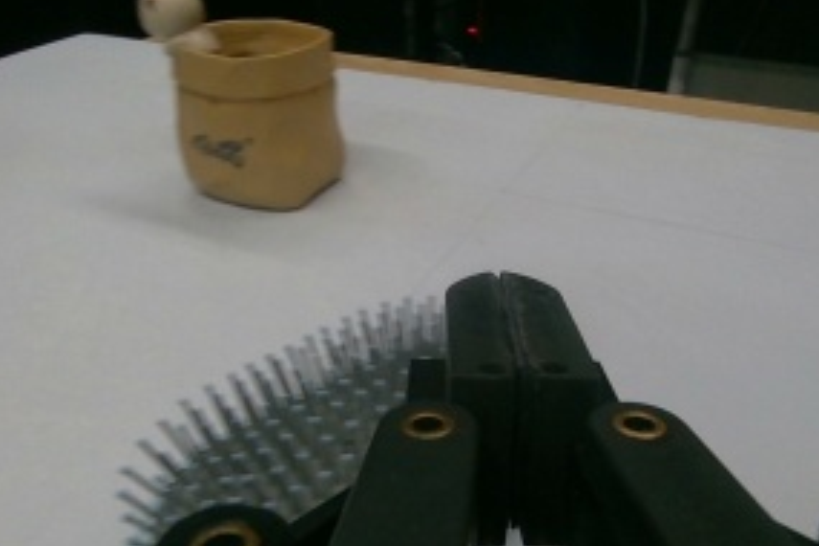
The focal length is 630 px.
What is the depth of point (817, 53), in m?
1.47
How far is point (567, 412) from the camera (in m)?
0.08
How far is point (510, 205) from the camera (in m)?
0.32
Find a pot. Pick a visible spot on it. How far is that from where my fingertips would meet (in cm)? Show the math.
Where the fingertips would meet: at (496, 346), depth ≈ 11.2 cm
Pot: at (257, 113), depth ≈ 28.8 cm
Forward = object depth - fingertip depth = 28.8 - 11.2 = 17.6 cm
Right of the fingertips ≈ -9.7 cm
Down from the fingertips ≈ -9.7 cm
Total distance = √(forward² + right² + down²) = √(17.6² + (-9.7)² + (-9.7)²) = 22.3 cm
